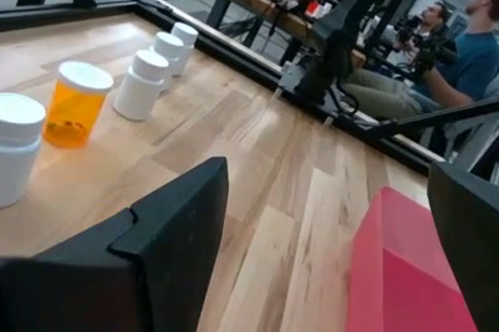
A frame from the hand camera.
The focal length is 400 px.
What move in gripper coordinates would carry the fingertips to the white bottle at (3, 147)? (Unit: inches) 7.7 in to the left, 2.0 in down, 5.1 in forward
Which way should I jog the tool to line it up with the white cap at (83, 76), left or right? Left
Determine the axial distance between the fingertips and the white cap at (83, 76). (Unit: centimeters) 23.5 cm
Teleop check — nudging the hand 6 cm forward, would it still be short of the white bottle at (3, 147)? Yes
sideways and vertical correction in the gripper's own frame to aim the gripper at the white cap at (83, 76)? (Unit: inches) 7.6 in to the left, 1.3 in down
